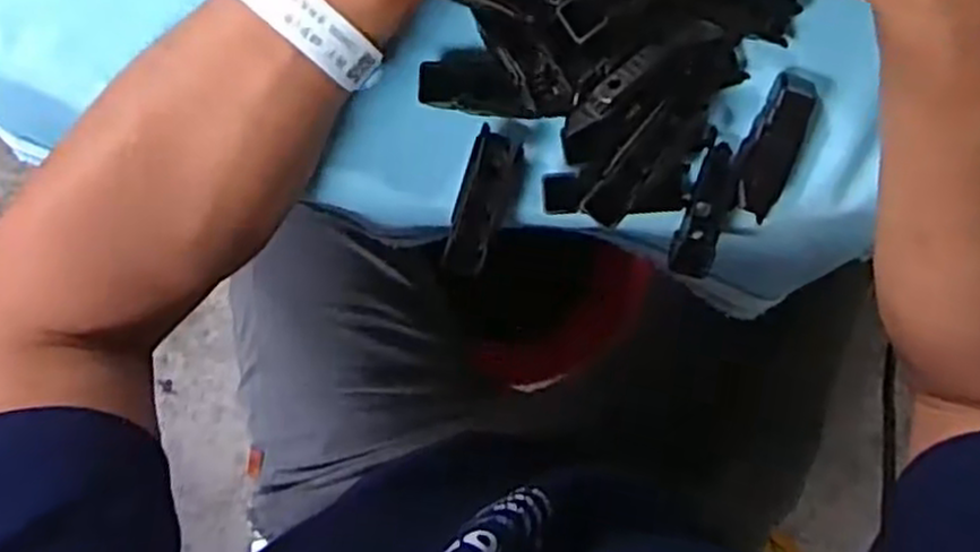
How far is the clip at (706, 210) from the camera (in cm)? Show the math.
Edge pixels: (729, 145), (679, 275)
Physical size ~ 6.4 cm
Apparent size = sqrt((729 - 679)**2 + (275 - 145)**2) = 139 px
Focal length ~ 840 px
Distance = focal length * physical size / apparent size = 840 * 6.4 / 139 = 38.7 cm
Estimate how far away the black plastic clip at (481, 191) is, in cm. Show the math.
Edge pixels: (504, 136), (462, 277)
Physical size ~ 6.6 cm
Apparent size = sqrt((504 - 462)**2 + (277 - 136)**2) = 147 px
Distance = focal length * physical size / apparent size = 840 * 6.6 / 147 = 37.7 cm
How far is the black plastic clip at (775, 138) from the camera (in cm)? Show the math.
Edge pixels: (807, 79), (742, 208)
Physical size ~ 6.5 cm
Apparent size = sqrt((807 - 742)**2 + (208 - 79)**2) = 144 px
Distance = focal length * physical size / apparent size = 840 * 6.5 / 144 = 37.9 cm
